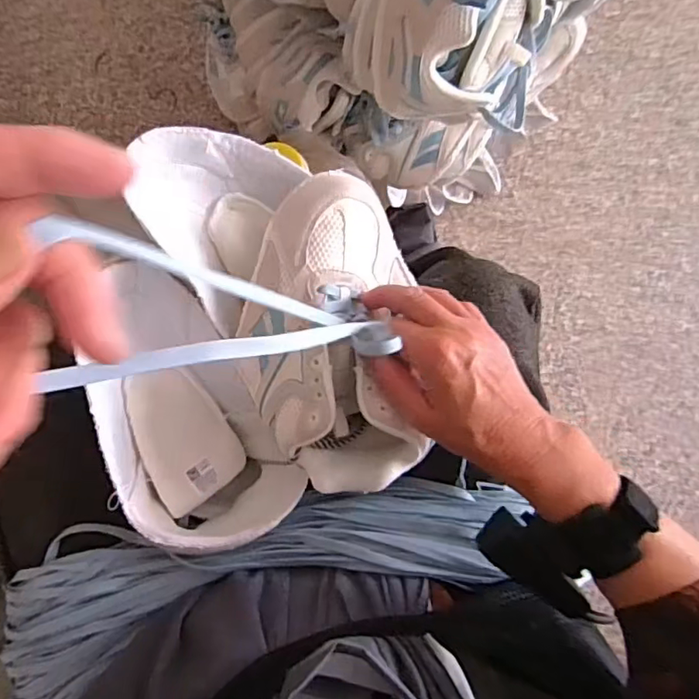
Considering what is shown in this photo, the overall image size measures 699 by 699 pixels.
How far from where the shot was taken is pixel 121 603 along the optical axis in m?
0.410

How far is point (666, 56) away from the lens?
3.186 feet

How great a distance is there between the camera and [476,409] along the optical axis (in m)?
0.329

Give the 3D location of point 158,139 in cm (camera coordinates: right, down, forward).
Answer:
(-14.1, -15.5, 38.8)

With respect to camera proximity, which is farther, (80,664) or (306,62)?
(306,62)

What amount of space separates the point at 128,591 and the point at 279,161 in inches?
13.74

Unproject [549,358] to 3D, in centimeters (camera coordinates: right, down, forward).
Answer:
(31.3, 1.2, 88.5)

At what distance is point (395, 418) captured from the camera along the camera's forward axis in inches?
14.76

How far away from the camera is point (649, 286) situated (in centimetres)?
91.7

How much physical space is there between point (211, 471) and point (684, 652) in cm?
32.9

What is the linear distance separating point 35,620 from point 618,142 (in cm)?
103.9

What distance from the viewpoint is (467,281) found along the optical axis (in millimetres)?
429

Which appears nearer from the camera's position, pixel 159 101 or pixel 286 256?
pixel 286 256

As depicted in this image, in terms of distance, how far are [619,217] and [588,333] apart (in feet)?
0.673

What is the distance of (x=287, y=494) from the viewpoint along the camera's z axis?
455 millimetres

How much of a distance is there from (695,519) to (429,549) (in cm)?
65.2

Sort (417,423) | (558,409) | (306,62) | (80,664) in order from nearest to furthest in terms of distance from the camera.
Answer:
(417,423) < (80,664) < (306,62) < (558,409)

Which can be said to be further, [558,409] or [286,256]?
[558,409]

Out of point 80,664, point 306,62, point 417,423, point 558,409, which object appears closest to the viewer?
point 417,423

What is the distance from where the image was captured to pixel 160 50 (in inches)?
35.57

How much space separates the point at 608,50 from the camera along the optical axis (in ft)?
3.154

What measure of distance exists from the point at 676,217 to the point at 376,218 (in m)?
0.760

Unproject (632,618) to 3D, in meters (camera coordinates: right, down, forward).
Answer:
(0.158, 0.151, 0.323)
